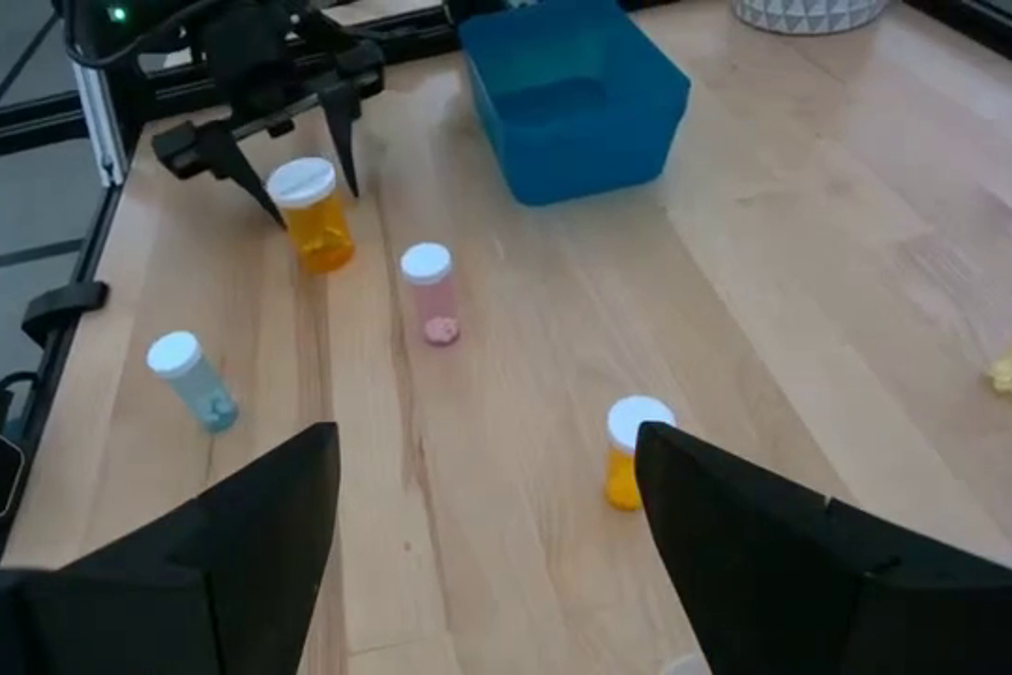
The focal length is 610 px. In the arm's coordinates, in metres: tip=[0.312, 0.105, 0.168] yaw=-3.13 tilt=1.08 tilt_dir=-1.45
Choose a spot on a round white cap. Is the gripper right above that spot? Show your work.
Round white cap: pixel (302, 180)
Where the gripper would land: (539, 674)
Gap right in the image ~ -0.115 m
Gap up in the image ~ 0.271 m
Image right, in the arm's axes = (cos(yaw), sin(yaw)) = (cos(-3.13), sin(-3.13)) = (-1.000, -0.012)
Image up, in the arm's axes = (-sin(yaw), cos(yaw)) = (0.012, -1.000)
Move = gap right * image right + gap up * image up = -0.115 * (-1.000, -0.012) + 0.271 * (0.012, -1.000) = (0.118, -0.270) m
Target = tip + move = (0.312, 0.105) + (0.118, -0.270) = (0.430, -0.165) m
Distance to move = sqrt(0.118**2 + (-0.270)**2) = 0.295 m
Lined up (within 0.02 m)? 0.295 >= 0.02, so no
